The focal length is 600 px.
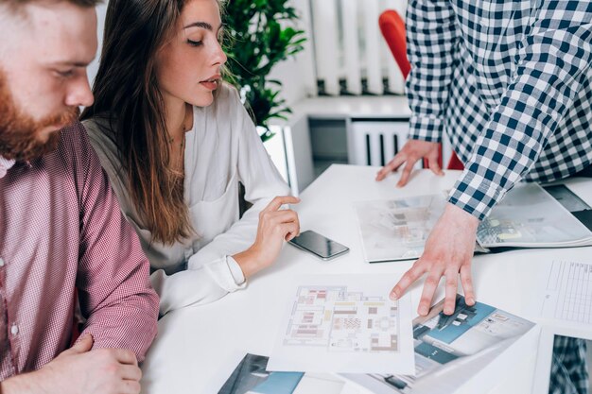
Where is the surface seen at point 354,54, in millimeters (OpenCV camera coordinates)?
(316, -775, 3250)

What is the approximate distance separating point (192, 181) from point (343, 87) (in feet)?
7.27

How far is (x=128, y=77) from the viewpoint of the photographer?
46.7 inches

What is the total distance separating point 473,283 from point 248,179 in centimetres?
63

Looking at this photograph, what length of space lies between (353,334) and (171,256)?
1.68 ft

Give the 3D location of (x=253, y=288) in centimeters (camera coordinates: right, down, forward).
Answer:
(-8, 17, 113)

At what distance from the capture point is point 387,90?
3.34 metres

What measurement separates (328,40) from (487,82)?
1.97m

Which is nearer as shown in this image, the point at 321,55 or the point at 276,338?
the point at 276,338

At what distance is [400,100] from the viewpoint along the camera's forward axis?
10.6 feet

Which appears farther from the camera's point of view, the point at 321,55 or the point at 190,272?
the point at 321,55

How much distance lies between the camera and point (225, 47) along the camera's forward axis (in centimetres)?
176

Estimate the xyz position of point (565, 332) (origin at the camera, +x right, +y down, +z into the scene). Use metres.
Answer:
(0.42, 0.21, 0.94)

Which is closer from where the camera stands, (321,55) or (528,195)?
(528,195)

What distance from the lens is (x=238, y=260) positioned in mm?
1149

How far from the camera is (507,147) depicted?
3.74 ft

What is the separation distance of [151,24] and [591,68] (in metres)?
0.95

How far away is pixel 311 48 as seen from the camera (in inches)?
132

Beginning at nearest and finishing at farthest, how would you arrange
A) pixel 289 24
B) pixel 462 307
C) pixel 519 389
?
1. pixel 519 389
2. pixel 462 307
3. pixel 289 24

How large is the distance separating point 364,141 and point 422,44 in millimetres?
1535

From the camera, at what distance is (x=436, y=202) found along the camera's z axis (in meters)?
1.39

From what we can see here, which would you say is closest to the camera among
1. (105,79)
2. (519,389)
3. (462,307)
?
(519,389)

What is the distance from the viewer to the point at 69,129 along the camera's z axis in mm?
996
